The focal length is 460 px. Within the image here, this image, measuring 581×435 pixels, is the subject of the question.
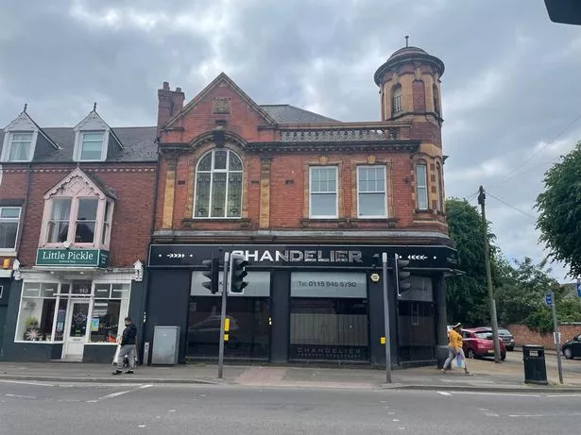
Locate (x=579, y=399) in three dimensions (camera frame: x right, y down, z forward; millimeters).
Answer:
(6739, 4250, 10688)

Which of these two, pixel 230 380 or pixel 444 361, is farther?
pixel 444 361

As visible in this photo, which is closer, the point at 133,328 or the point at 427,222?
the point at 133,328

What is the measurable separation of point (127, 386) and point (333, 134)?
11.6 meters

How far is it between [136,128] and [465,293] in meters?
26.9

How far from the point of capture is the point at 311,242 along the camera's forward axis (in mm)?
17016

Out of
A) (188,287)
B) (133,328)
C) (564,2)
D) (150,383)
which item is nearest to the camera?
(564,2)

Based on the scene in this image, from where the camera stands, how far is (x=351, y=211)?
17.4 meters

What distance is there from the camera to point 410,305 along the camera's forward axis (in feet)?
55.5

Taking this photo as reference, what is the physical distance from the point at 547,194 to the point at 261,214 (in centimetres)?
1395

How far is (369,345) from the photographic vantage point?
16.2 m

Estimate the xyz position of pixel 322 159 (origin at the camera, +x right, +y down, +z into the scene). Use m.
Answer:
(1.25, -2.25, 17.89)

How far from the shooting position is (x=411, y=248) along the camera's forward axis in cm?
1666

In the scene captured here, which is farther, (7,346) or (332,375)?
(7,346)

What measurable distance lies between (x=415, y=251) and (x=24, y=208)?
1545cm

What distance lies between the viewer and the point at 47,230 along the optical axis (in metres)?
17.9

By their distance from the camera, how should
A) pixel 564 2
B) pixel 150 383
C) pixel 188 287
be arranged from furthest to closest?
pixel 188 287 → pixel 150 383 → pixel 564 2

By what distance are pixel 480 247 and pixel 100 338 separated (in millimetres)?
29279

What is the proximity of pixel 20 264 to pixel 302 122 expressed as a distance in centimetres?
1294

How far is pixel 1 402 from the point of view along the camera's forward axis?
29.2 ft

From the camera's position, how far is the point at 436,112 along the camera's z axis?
1897 cm

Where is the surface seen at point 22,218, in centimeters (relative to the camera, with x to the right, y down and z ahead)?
(-1074, 4, 1836)

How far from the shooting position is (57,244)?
57.2ft
